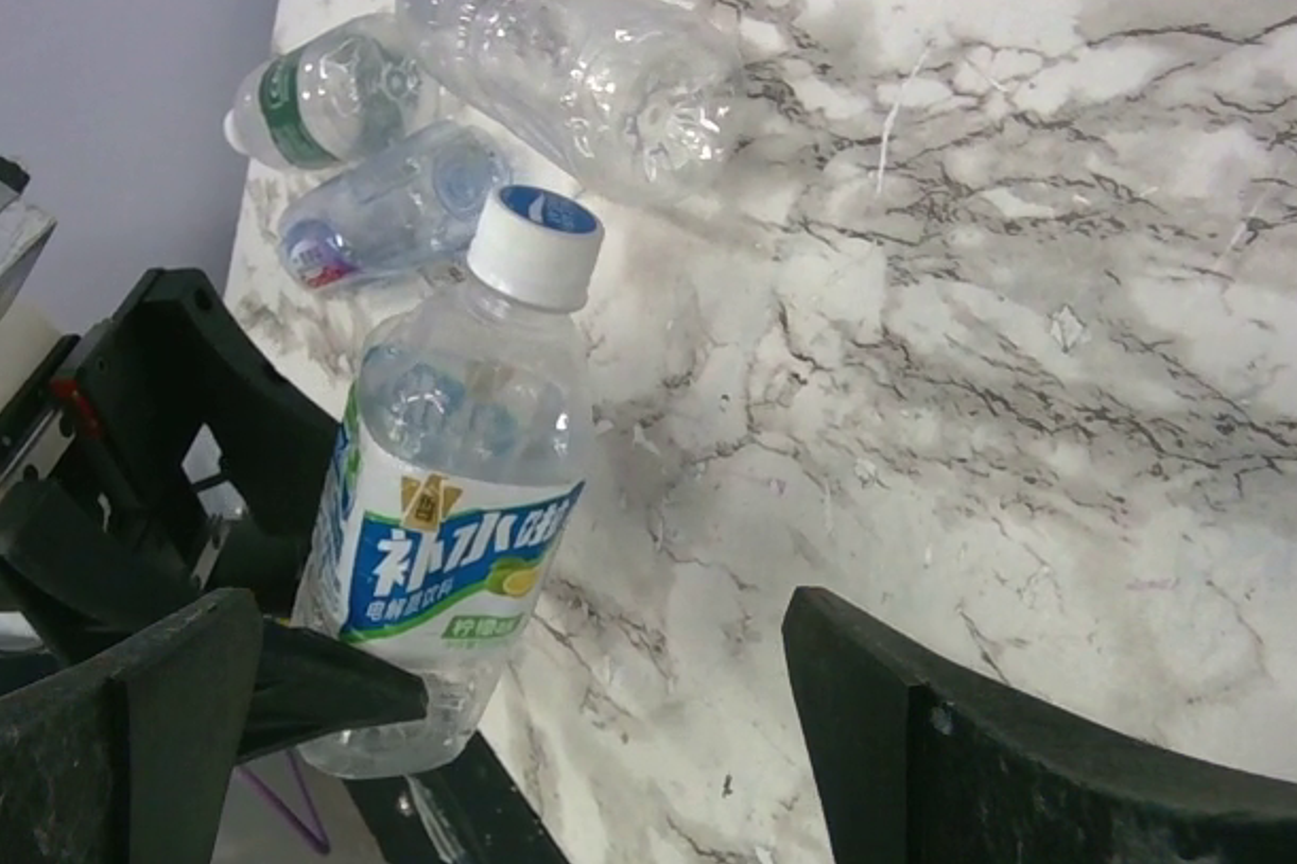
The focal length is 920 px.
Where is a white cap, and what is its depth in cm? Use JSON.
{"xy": [535, 247], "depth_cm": 21.4}
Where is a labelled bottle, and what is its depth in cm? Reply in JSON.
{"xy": [385, 221], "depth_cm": 43.9}
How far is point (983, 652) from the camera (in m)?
0.25
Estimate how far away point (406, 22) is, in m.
0.41
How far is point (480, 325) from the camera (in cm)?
22.5
